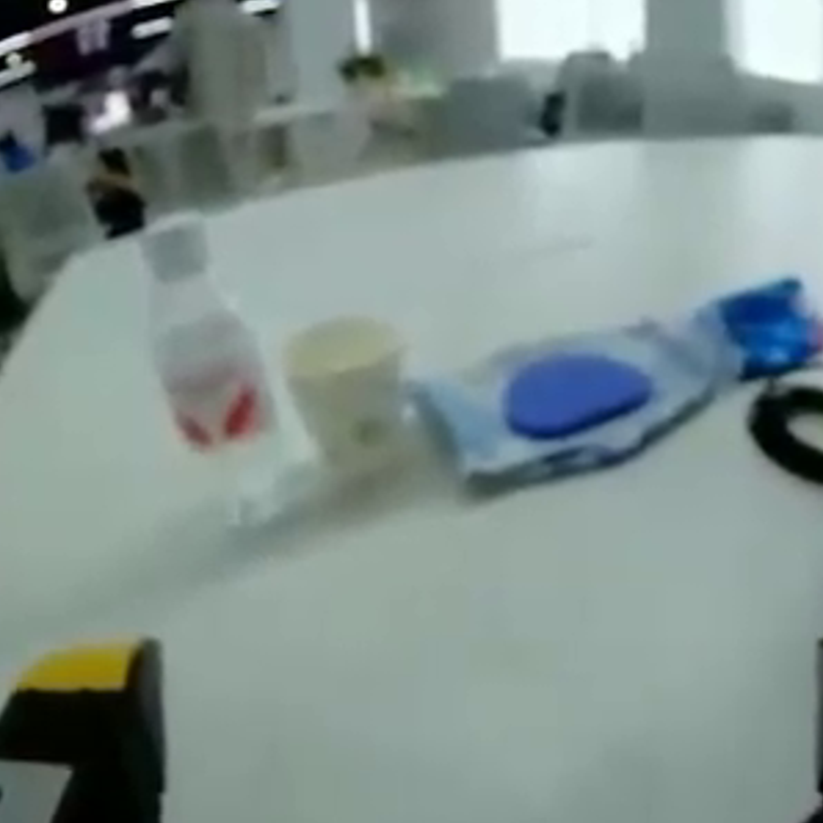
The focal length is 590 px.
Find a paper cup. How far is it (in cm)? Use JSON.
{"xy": [343, 363], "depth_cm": 31.5}
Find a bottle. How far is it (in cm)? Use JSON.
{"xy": [211, 363], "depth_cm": 26.5}
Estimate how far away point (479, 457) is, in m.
0.341
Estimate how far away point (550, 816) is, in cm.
18.2
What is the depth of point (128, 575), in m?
0.286
